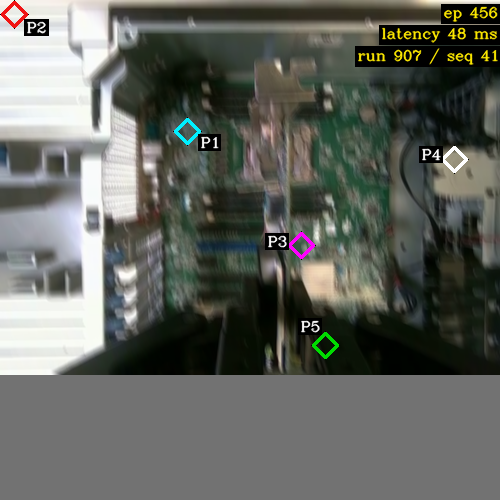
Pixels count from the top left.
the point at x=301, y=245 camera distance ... 392 millimeters
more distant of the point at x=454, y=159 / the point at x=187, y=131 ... the point at x=187, y=131
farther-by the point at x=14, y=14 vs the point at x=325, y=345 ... 325 millimeters
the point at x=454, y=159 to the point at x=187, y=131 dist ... 298 millimeters
